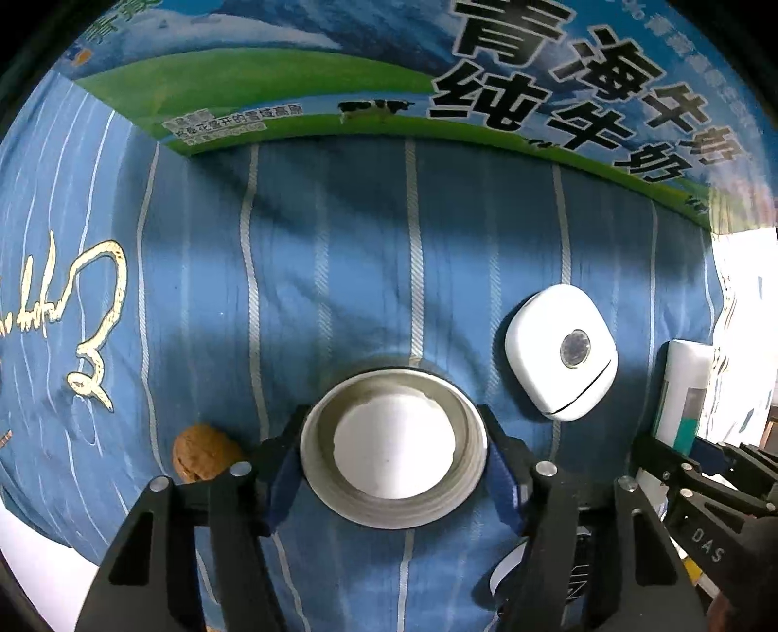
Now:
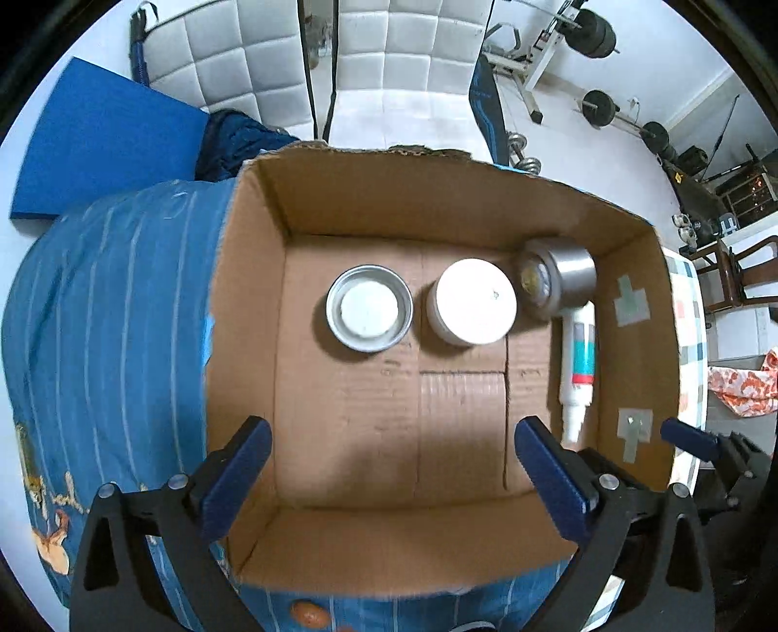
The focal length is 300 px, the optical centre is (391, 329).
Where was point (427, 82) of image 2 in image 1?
out of view
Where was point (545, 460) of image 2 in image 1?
on the gripper
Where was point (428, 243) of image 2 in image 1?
out of view
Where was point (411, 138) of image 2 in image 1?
out of view
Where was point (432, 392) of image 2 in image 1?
out of view
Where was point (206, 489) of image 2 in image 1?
on the gripper
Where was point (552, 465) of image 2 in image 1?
on the gripper
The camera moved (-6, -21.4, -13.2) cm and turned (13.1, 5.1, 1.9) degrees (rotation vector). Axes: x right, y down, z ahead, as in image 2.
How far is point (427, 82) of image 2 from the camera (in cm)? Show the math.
Match in image 1: out of view, so can't triangulate
Depth by eye ≈ 63.6 cm
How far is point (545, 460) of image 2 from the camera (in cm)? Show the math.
Match in image 1: it moves with the camera, so can't triangulate
Depth by eye ≈ 7.8 cm
